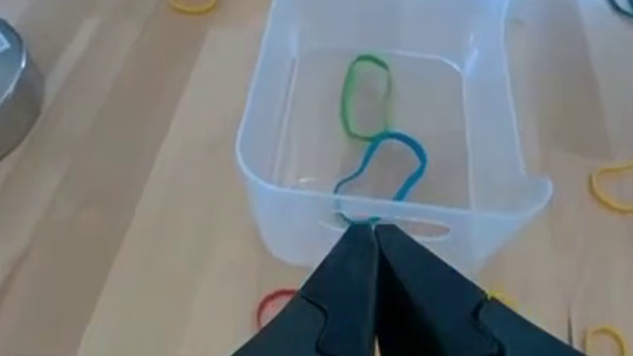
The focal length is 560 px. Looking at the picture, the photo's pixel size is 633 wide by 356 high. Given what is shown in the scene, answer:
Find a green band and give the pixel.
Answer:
[363, 93]

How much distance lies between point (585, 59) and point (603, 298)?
197mm

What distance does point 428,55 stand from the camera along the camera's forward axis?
1.335 ft

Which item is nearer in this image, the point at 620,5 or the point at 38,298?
the point at 38,298

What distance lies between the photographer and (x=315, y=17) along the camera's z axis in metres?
0.394

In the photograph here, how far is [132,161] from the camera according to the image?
1.098 ft

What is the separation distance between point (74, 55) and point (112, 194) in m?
0.127

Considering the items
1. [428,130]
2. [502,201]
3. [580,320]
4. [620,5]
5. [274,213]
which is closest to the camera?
[274,213]

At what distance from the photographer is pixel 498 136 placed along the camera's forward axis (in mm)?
365

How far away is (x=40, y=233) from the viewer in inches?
11.93

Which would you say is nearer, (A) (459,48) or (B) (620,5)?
(A) (459,48)

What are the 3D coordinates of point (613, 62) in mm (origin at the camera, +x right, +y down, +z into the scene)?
(223, -87, 416)

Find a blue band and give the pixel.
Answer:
(385,165)

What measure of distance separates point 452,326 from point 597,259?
0.288 metres

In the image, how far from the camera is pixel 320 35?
0.406 metres

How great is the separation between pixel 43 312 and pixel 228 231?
0.101 meters

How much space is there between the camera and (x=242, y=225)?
31.5 cm

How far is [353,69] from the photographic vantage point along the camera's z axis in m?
0.394

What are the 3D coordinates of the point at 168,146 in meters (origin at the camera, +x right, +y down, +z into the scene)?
(-0.093, -0.020, 0.343)
